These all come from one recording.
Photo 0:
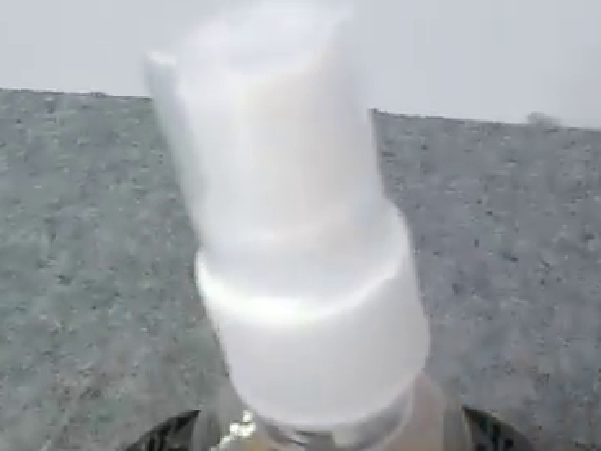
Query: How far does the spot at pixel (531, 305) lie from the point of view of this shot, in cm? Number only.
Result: 31.4
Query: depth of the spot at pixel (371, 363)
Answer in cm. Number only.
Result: 8.5
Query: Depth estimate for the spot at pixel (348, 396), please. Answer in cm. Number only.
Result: 8.6
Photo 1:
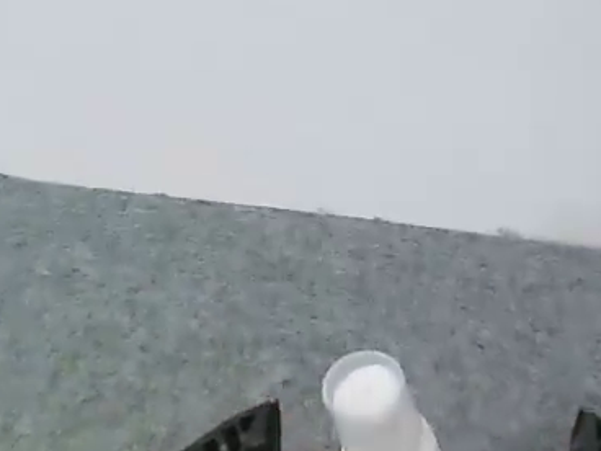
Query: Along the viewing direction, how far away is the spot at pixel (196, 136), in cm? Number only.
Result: 50.0
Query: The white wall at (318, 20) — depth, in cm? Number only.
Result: 41.6
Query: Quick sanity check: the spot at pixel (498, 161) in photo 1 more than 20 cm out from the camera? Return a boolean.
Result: True
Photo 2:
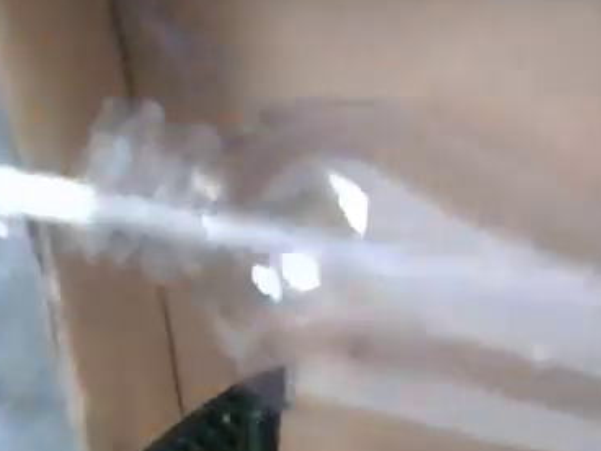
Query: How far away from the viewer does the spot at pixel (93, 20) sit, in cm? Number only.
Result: 15.3
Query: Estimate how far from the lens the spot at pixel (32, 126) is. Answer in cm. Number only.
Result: 13.3
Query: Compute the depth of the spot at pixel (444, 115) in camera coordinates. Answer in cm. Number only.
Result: 16.3
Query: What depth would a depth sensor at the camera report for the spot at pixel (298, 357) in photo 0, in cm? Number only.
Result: 8.2
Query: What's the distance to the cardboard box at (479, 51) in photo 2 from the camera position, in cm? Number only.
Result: 15.9
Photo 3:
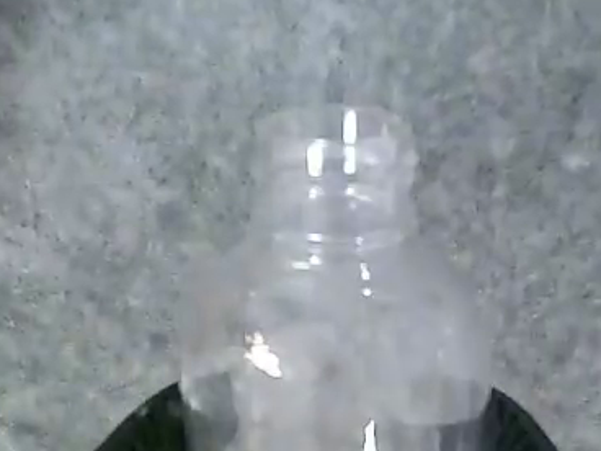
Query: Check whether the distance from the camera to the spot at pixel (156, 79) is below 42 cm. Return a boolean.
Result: True
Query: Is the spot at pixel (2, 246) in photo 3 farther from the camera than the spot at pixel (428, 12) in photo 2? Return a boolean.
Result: True
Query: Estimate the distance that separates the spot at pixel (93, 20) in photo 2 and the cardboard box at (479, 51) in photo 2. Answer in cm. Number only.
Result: 7.9
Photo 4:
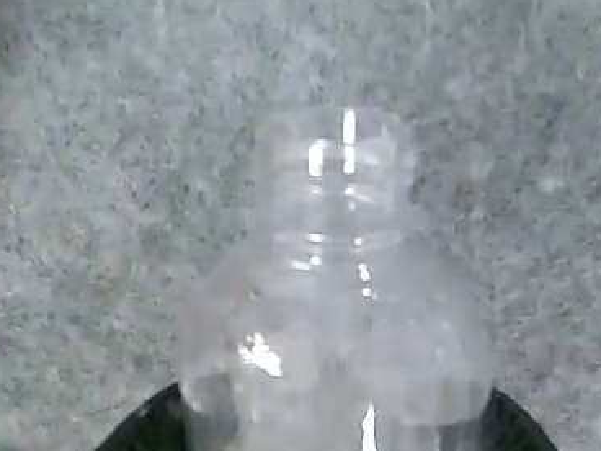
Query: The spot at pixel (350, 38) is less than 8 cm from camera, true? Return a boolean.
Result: False
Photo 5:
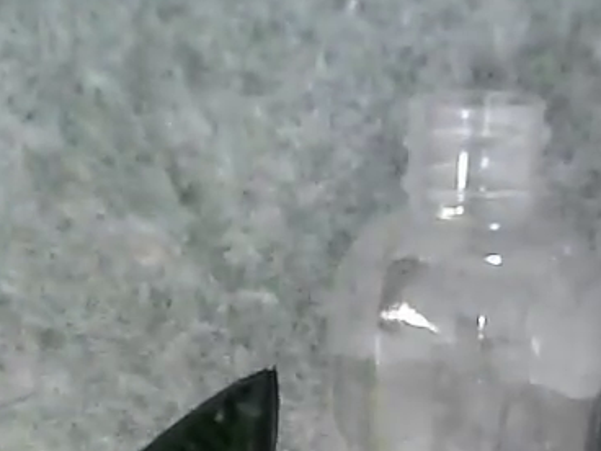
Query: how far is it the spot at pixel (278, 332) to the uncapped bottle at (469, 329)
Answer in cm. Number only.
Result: 3.6
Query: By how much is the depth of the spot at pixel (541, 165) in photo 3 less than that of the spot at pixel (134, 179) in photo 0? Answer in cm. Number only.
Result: 22.8
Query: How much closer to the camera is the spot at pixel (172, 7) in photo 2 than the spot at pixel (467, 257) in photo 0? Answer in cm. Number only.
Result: 17.8
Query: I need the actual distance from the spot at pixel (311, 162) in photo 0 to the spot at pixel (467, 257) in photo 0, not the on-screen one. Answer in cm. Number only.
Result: 27.7
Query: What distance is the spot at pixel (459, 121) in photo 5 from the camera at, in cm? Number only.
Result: 12.0
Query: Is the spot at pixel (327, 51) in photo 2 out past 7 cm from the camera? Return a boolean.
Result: True
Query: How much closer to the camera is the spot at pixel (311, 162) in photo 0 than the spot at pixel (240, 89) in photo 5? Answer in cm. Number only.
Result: 5.1
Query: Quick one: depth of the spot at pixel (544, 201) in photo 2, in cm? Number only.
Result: 16.8
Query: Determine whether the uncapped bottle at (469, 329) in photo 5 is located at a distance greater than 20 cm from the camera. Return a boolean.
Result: False
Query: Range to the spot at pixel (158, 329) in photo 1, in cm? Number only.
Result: 43.3
